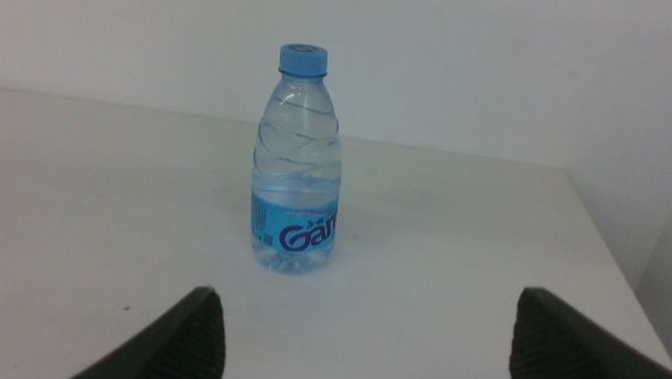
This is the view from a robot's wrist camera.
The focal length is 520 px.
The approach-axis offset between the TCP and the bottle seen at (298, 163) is 25cm.
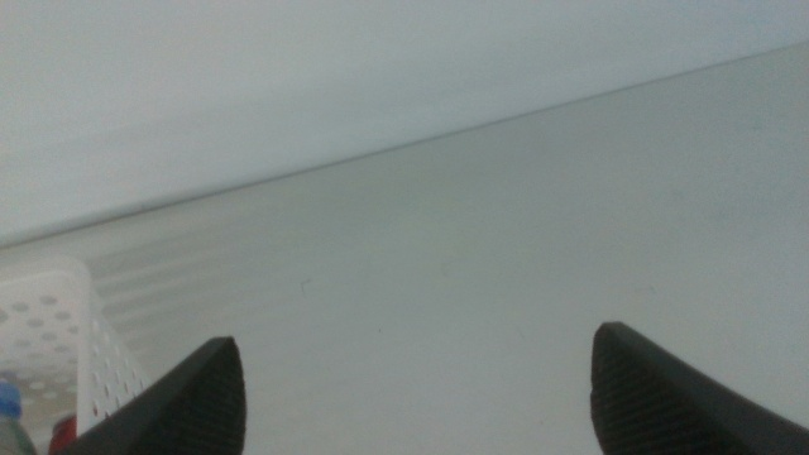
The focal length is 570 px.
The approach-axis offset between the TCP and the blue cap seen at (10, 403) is 18cm.
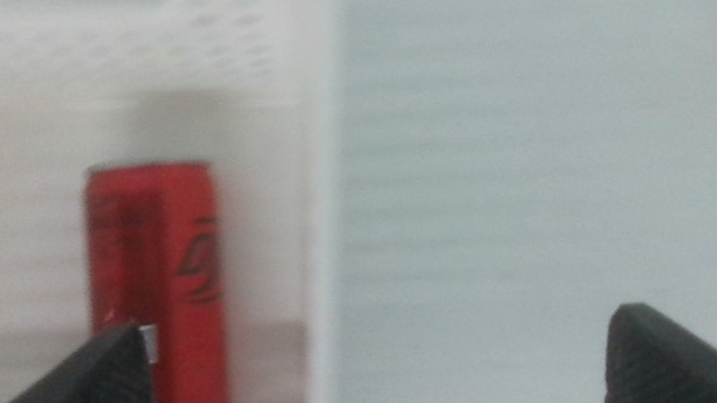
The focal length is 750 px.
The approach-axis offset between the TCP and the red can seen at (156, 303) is 15cm.
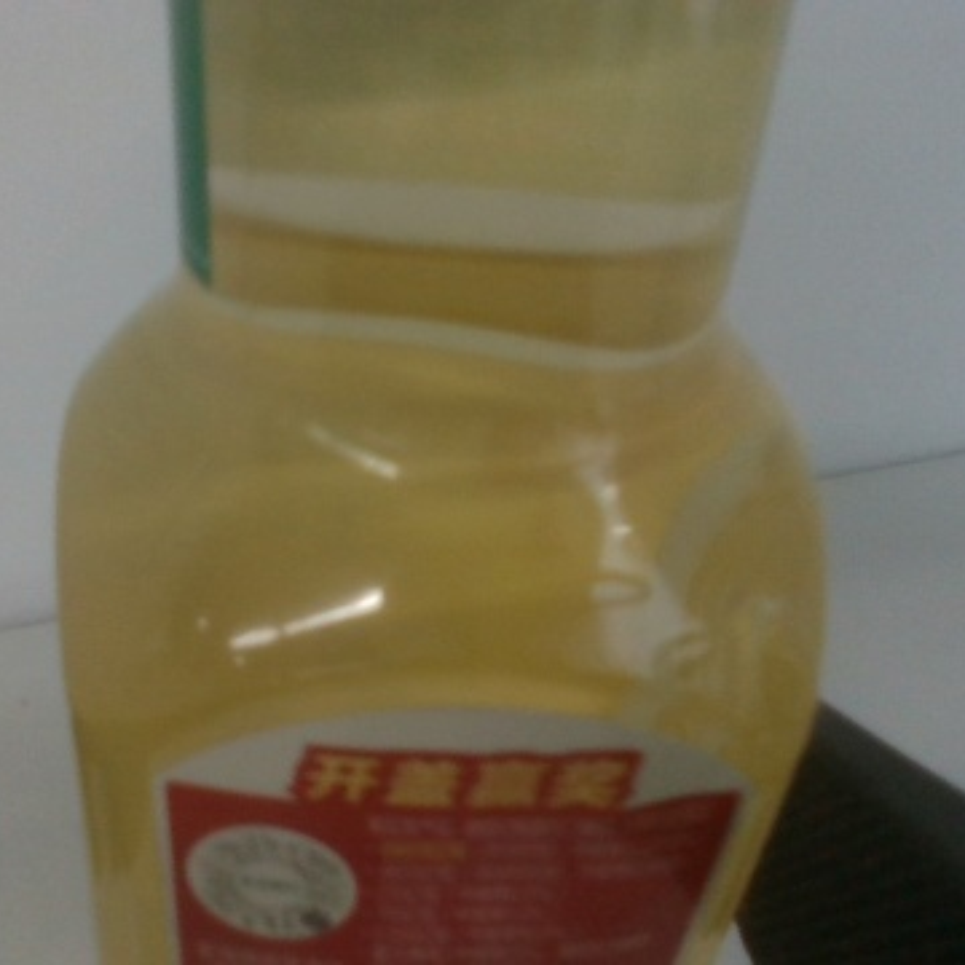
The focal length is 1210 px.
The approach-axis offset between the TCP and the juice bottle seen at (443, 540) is 17cm.
